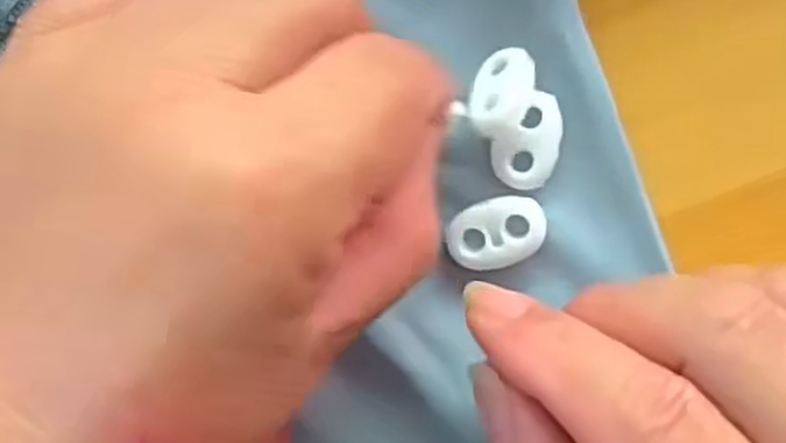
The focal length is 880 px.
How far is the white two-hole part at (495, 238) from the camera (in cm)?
20.0
